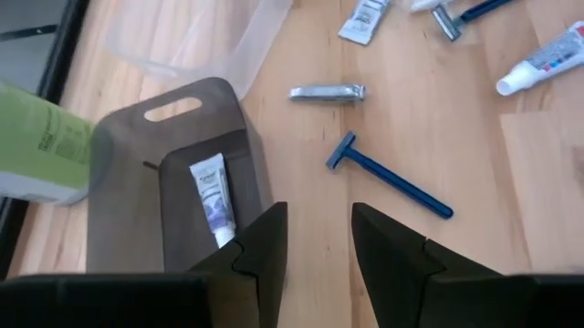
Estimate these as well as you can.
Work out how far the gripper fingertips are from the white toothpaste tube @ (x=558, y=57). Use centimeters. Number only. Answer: 28.9
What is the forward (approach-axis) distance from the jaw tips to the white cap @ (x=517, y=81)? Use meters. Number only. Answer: 0.169
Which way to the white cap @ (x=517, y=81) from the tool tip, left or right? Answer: right
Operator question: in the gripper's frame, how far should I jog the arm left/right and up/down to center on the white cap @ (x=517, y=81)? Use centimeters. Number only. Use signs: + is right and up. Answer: 18.4, 3.8
